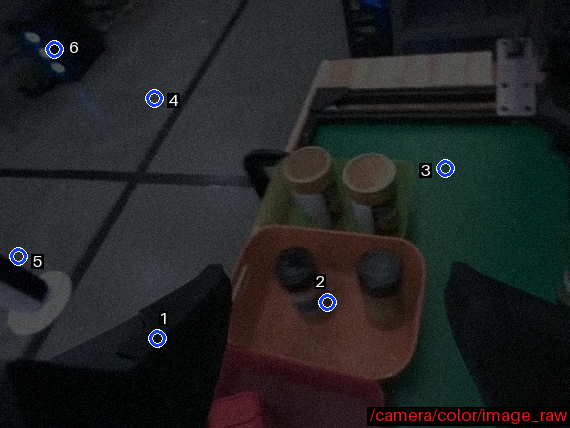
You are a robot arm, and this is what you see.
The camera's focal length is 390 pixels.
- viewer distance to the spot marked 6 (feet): 9.5
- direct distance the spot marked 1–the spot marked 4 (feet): 9.1
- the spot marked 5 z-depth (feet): 6.6
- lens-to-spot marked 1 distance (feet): 0.2
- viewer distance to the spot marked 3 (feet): 1.8
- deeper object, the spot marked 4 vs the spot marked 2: spot marked 4
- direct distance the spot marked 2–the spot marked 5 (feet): 7.0
